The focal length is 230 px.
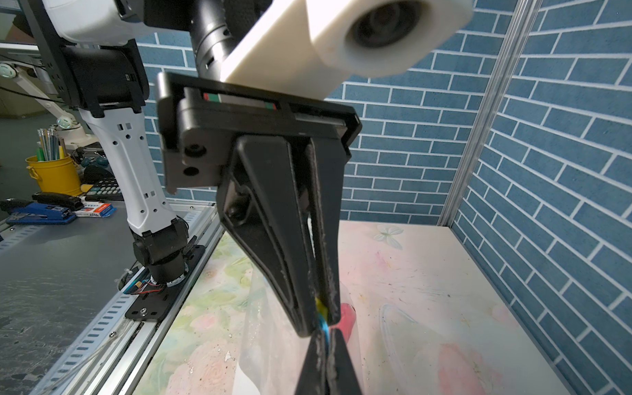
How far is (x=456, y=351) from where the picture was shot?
0.416m

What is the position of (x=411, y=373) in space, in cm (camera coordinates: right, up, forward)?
(16.5, -28.5, 38.1)

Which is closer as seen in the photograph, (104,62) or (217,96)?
(217,96)

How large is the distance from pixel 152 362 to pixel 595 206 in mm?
790

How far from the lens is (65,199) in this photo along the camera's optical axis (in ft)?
2.292

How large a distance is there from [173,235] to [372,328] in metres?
0.427

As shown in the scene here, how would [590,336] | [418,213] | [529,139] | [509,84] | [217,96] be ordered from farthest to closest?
[418,213] → [509,84] → [529,139] → [590,336] → [217,96]

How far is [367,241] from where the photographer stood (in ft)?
2.210

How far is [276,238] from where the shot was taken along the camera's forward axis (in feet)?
0.296

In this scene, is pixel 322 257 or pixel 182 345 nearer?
pixel 322 257

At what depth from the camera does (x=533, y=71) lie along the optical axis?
525 millimetres

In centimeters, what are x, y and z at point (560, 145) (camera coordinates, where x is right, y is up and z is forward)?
(48.7, 9.8, 44.8)

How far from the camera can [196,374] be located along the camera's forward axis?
37.2cm

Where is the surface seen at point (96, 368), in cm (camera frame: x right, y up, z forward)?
(-35.4, -25.8, 37.5)

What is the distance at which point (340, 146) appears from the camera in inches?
4.38

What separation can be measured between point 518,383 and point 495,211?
37.0cm

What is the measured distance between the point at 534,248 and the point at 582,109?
0.264 meters

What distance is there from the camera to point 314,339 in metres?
0.084

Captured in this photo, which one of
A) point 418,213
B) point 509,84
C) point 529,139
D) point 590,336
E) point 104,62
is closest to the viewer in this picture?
point 104,62

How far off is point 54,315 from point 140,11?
23.00 inches

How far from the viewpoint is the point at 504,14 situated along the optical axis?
1.814 feet

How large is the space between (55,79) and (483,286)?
2.726 feet

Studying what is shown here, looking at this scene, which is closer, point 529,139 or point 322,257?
point 322,257
